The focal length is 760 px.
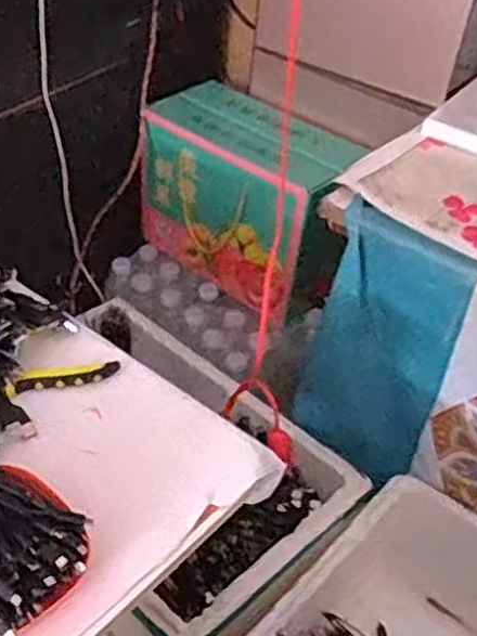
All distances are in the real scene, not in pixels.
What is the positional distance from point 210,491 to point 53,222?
656 millimetres

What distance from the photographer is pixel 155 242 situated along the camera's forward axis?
1.273 meters

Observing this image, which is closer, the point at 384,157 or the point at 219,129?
the point at 384,157

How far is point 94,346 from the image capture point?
28.11 inches

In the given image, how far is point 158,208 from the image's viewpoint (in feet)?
4.075

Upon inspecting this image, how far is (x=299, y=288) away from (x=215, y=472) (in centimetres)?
64.0

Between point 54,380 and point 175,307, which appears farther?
point 175,307

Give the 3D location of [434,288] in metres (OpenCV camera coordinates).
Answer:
(0.208, -0.029, 0.858)

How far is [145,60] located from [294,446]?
59.8cm

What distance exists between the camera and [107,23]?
111.9cm

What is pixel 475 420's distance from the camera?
0.911 m

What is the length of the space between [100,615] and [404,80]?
83.1cm

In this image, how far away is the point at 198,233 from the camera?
4.000ft

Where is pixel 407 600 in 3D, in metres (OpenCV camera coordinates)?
(0.230, 0.388, 1.038)

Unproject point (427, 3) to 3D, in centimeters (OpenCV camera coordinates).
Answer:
(22.6, -37.9, 100.7)

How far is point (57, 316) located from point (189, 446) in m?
0.176

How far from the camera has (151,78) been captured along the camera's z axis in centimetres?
116.0

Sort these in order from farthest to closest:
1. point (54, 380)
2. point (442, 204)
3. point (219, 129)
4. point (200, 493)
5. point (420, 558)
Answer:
point (219, 129) → point (420, 558) → point (442, 204) → point (54, 380) → point (200, 493)

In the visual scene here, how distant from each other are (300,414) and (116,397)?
0.467 metres

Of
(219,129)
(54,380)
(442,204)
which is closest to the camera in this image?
(54,380)

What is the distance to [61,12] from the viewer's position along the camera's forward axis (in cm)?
110.4

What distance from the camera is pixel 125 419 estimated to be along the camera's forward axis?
0.647 meters

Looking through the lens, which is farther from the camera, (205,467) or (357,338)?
(357,338)
